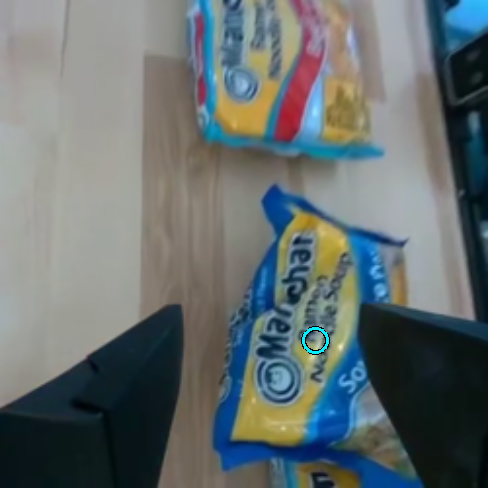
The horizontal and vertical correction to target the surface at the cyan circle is 3 cm right and 5 cm down.
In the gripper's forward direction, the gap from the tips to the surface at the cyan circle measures 8 cm.
